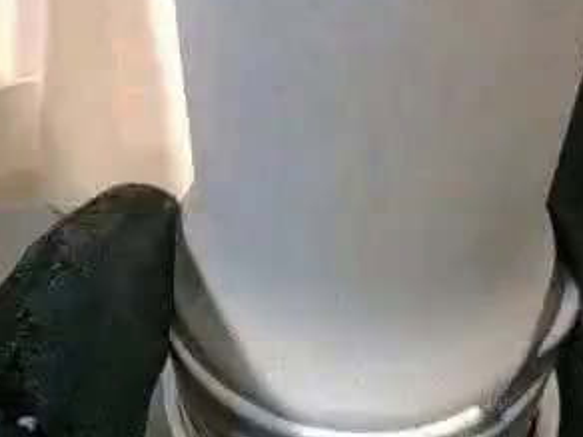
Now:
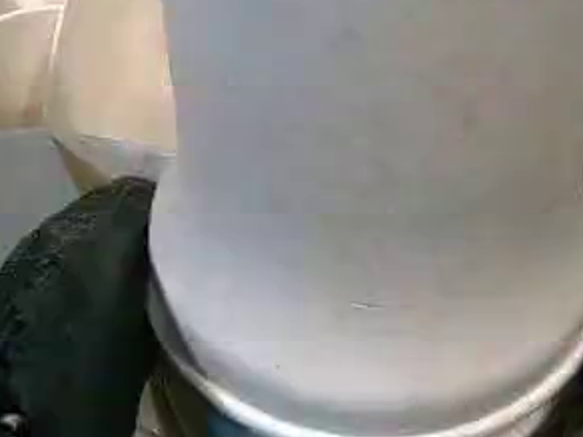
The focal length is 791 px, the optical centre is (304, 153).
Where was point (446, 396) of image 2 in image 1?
moved
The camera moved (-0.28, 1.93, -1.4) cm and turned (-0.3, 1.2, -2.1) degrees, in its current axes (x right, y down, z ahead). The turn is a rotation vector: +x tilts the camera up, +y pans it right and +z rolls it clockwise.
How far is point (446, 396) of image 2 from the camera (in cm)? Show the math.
Match in image 1: it moved, so can't triangulate
Estimated depth ≈ 7.9 cm
